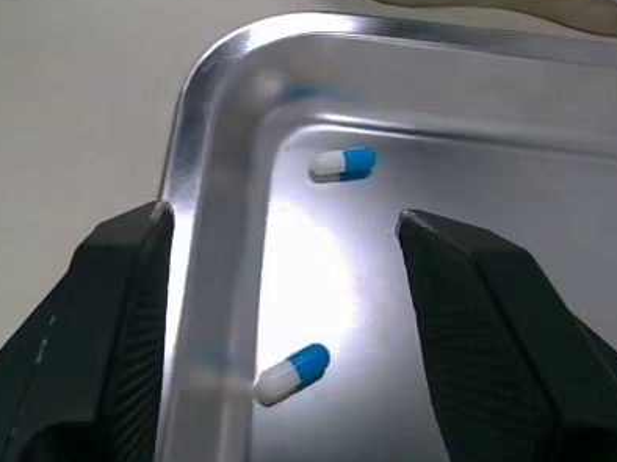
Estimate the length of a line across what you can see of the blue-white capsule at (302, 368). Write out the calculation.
True span ≈ 2.2 cm
Opposite edges: (256, 394), (328, 354)
Apparent span = √((328 - 256)² + (394 - 354)²) = 82 px
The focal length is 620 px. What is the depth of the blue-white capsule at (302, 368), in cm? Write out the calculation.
Depth = focal length · true span / apparent span = 620 · 2.2 / 82 = 16.6 cm
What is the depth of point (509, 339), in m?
0.065
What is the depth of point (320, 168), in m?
0.199
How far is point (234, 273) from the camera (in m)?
0.179
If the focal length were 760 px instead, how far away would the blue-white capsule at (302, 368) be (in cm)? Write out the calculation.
Depth = focal length · true span / apparent span = 760 · 2.2 / 82 = 20.4 cm
